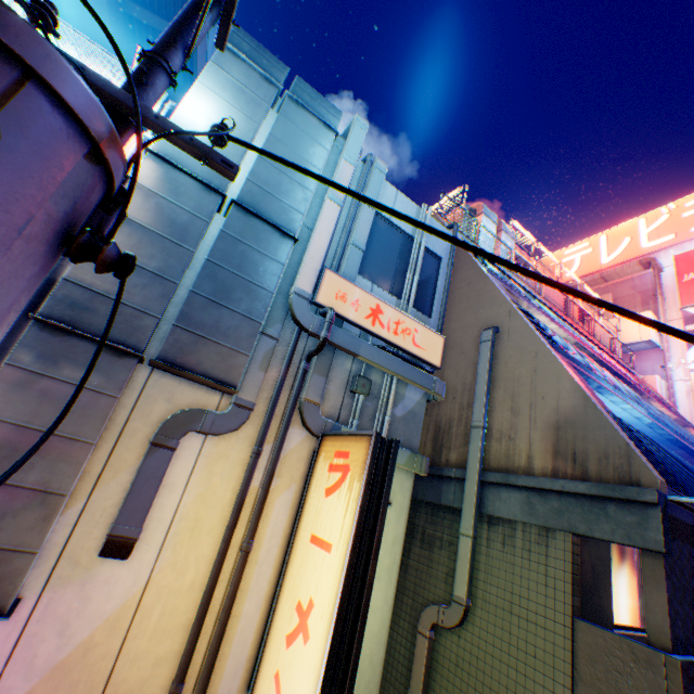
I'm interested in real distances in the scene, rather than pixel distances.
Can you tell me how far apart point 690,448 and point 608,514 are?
959 cm

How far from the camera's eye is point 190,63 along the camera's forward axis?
734 inches

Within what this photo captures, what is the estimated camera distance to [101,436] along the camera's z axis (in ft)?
13.1

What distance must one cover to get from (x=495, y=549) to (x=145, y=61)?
7.97m

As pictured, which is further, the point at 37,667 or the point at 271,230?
the point at 271,230

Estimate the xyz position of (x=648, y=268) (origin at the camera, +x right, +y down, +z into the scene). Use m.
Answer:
(22.15, -5.77, 25.45)

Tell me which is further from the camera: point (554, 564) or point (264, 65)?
point (264, 65)

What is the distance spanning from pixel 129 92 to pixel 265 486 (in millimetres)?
4266

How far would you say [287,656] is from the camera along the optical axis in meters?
3.71

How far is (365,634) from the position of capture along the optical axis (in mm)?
5152

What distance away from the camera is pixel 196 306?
440 cm

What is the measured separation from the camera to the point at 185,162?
4.72 metres

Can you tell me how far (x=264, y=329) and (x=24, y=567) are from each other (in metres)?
3.45

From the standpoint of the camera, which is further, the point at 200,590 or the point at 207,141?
the point at 207,141

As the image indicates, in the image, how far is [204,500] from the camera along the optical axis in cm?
440

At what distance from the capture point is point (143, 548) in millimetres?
3977

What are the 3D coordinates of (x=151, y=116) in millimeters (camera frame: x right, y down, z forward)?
(-1261, -1485, 2236)

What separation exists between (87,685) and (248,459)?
8.54 ft

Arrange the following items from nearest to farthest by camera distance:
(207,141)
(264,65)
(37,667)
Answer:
(37,667), (207,141), (264,65)

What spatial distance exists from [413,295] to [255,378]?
3.71m

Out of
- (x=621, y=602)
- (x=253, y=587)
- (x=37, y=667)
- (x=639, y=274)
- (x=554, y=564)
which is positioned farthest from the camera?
(x=639, y=274)

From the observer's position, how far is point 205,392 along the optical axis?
4676 millimetres

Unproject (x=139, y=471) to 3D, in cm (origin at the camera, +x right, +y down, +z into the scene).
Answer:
(-239, 143, 399)
